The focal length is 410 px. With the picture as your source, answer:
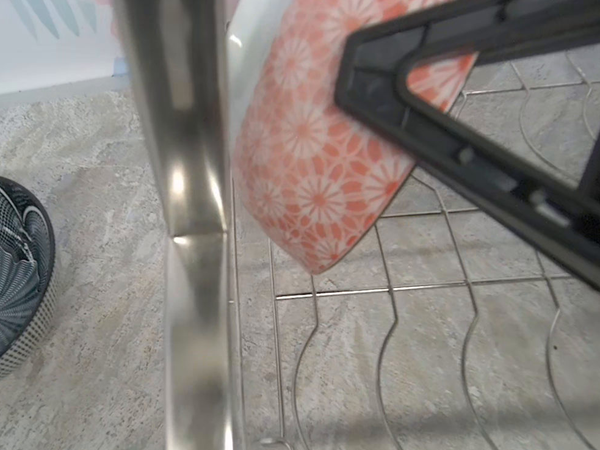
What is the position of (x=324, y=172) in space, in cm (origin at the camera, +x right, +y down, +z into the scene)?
(0.5, -1.2, 11.4)

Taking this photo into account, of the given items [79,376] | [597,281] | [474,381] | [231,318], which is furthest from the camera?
[474,381]

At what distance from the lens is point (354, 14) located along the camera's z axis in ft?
0.349

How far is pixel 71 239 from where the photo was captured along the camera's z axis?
0.809 feet

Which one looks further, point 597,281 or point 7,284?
point 7,284

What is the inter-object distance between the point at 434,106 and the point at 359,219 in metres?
0.031

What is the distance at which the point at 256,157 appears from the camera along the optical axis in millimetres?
122

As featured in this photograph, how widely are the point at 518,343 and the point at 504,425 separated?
44mm

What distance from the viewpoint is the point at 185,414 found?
0.203 ft

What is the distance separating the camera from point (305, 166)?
0.115 metres

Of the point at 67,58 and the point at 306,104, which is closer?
the point at 306,104

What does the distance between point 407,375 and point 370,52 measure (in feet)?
0.553

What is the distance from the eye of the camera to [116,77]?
0.354 metres

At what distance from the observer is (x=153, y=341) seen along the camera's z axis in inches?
8.51

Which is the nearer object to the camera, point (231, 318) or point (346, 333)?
point (231, 318)

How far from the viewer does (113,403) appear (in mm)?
195

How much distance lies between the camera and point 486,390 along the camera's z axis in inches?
8.76

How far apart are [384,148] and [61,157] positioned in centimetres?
26.4

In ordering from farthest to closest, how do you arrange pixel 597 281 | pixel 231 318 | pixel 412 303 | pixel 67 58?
pixel 67 58 → pixel 412 303 → pixel 597 281 → pixel 231 318

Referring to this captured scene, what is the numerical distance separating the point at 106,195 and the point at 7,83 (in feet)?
0.554

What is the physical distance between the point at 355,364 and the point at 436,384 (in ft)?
0.135

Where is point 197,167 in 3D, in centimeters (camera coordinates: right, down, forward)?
(-1.6, -0.8, 6.2)

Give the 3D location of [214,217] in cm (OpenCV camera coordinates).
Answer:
(-1.6, -0.1, 7.2)
